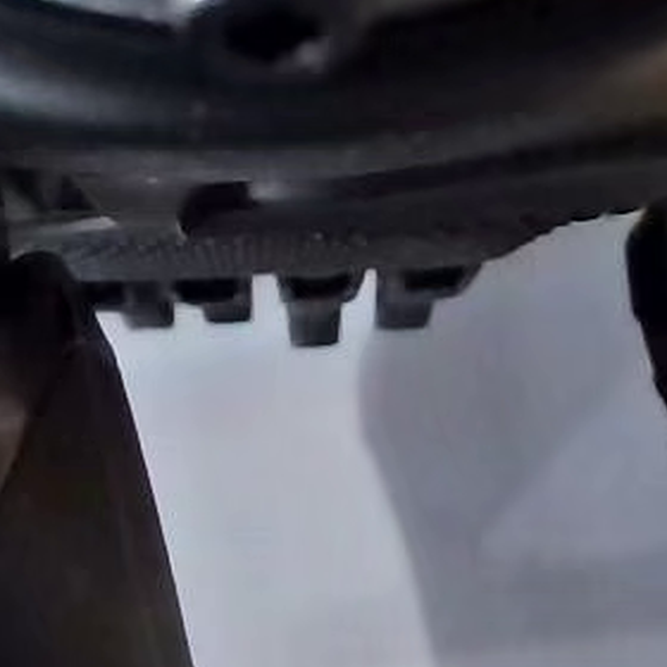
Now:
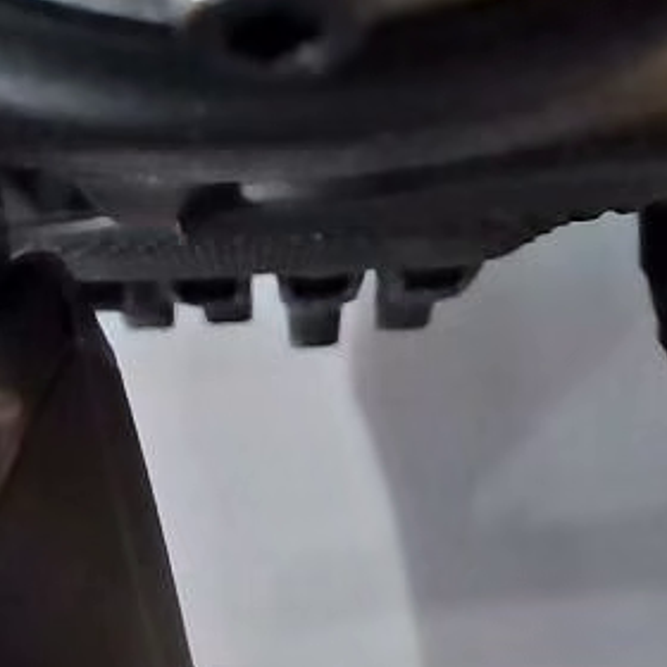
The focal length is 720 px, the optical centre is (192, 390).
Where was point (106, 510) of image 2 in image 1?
on the gripper
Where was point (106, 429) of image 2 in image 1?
on the gripper
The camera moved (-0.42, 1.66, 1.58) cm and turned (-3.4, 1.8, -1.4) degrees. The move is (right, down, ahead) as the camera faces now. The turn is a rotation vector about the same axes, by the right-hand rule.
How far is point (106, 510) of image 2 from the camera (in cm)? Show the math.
Same point in image 1: it moves with the camera, so can't triangulate
Estimated depth ≈ 7.1 cm
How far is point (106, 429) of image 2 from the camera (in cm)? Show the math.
Same point in image 1: it moves with the camera, so can't triangulate
Estimated depth ≈ 7.2 cm
